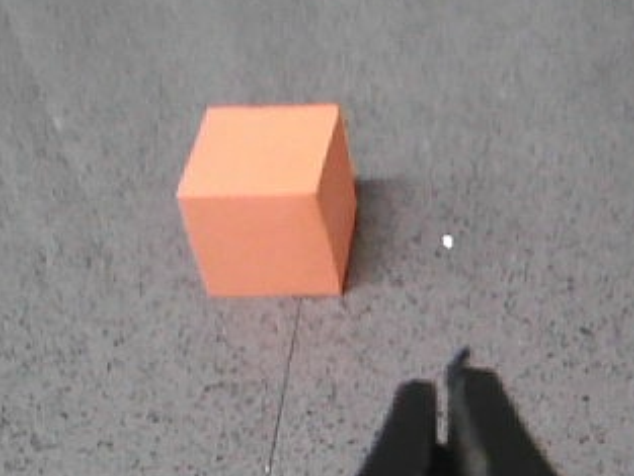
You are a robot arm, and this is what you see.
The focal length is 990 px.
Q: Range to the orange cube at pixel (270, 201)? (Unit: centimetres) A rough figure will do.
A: That's 41 centimeters.
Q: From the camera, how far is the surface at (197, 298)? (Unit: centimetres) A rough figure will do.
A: Its depth is about 46 centimeters.
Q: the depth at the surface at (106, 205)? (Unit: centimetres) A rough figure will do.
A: I'd estimate 51 centimeters.
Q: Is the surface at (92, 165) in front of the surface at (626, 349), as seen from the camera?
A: No
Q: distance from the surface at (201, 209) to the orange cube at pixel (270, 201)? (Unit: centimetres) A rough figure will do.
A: My estimate is 3 centimeters.
